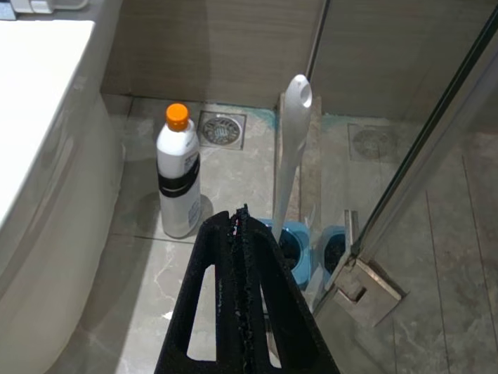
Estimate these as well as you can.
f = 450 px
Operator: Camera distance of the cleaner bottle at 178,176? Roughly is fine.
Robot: Approx. 0.69 metres
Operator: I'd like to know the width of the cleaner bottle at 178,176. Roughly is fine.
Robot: Approx. 0.07 metres
